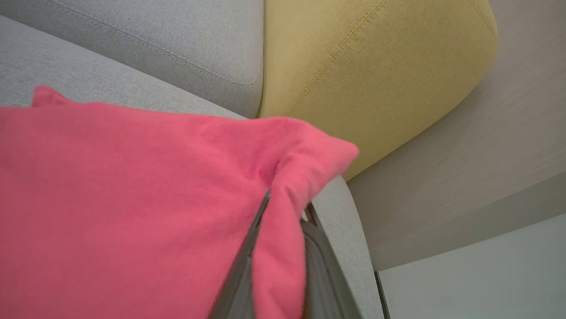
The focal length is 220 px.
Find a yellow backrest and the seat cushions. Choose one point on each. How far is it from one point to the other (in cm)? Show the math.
Yellow backrest: at (362, 66), depth ≈ 33.9 cm
Seat cushions: at (177, 39), depth ≈ 37.5 cm
Gap in the image plane ≈ 31.5 cm
Depth gap = 37.5 - 33.9 = 3.6 cm
Distance = √(gap in the image plane² + depth gap²) = √(31.5² + 3.6²) = 31.7 cm
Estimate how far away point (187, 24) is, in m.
0.403
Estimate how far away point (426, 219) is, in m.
0.436
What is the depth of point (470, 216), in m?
0.386
